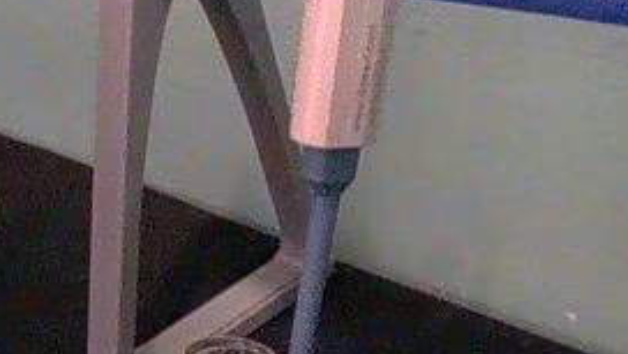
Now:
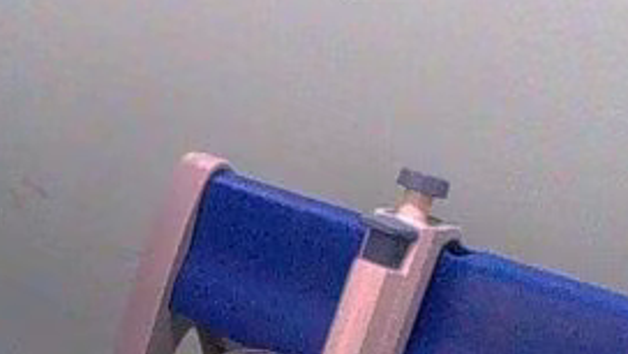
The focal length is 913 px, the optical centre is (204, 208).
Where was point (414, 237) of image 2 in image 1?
out of view
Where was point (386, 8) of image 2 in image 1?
out of view
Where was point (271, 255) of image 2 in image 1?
out of view
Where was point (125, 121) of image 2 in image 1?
out of view
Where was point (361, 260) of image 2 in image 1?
out of view
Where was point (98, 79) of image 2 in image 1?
out of view
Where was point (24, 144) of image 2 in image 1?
out of view
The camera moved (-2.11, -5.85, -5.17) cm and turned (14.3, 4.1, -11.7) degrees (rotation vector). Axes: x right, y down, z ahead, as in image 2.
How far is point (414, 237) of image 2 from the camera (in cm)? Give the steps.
Match in image 1: out of view, so can't triangulate
Depth by eye ≈ 31.4 cm
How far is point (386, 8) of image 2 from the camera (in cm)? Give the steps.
Match in image 1: out of view, so can't triangulate
Depth by eye ≈ 46.6 cm
